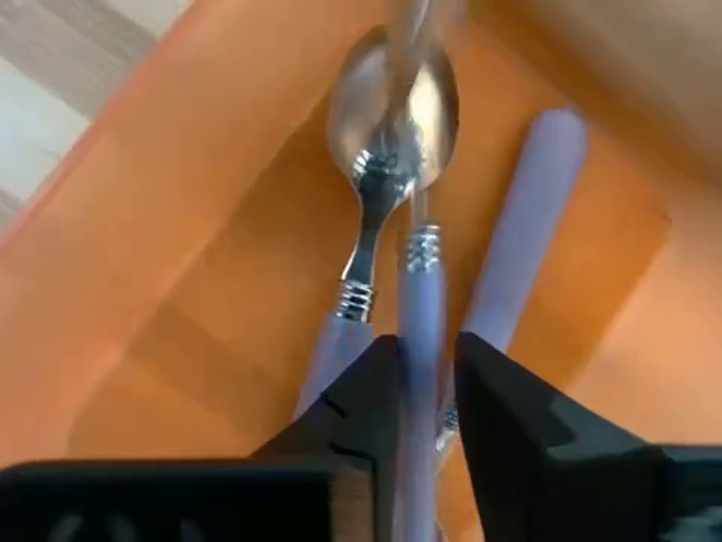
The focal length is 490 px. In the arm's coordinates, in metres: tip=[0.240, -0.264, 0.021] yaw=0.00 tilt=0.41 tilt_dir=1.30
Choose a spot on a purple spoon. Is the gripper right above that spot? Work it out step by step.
Purple spoon: pixel (417, 286)
Spot straight below the gripper: (426, 351)
Gap right in the picture ~ -0.001 m
Gap up in the picture ~ 0.015 m
Picture right, in the arm's axes = (cos(yaw), sin(yaw)) = (cos(0.00), sin(0.00)) = (1.000, 0.000)
Picture up, in the arm's axes = (-sin(yaw), cos(yaw)) = (0.000, 1.000)
Move = gap right * picture right + gap up * picture up = -0.001 * (1.000, 0.000) + 0.015 * (0.000, 1.000) = (-0.001, 0.015) m
Goal = tip + move = (0.240, -0.264) + (-0.001, 0.015) = (0.239, -0.249) m
Distance to move = sqrt((-0.001)**2 + 0.015**2) = 0.015 m
Lined up (within 0.02 m)? 0.015 < 0.02, so yes
